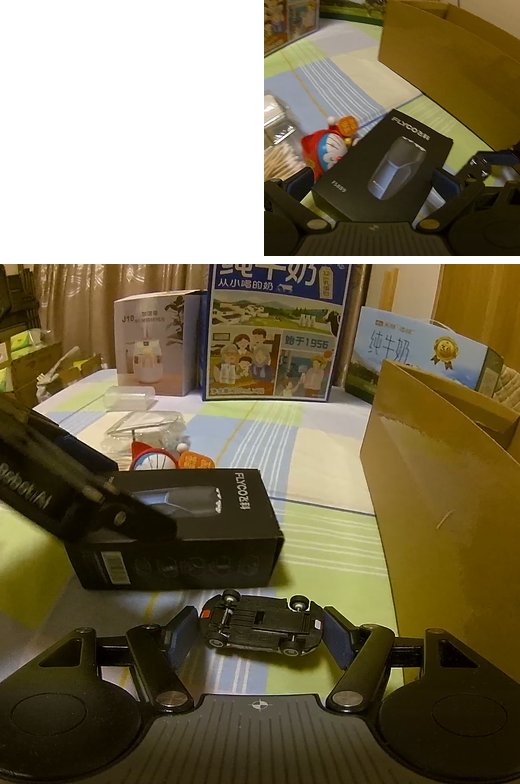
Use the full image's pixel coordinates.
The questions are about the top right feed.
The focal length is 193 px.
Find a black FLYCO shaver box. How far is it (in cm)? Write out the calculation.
Position in the image: (384, 171)
Opposite edges: (346, 154), (426, 197)
Span in pixels = sqrt((426 - 346)**2 + (197 - 154)**2) = 91 px
True span ~ 7.4 cm
Distance from the camera = focal length * true span / span in pixels = 193 * 7.4 / 91 = 15.7 cm
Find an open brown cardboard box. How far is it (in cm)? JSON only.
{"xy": [477, 73], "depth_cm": 21.6}
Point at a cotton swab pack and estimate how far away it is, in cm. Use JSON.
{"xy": [273, 165], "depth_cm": 16.5}
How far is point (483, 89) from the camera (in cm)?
21.9
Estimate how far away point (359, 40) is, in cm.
41.2
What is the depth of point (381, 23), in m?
0.496
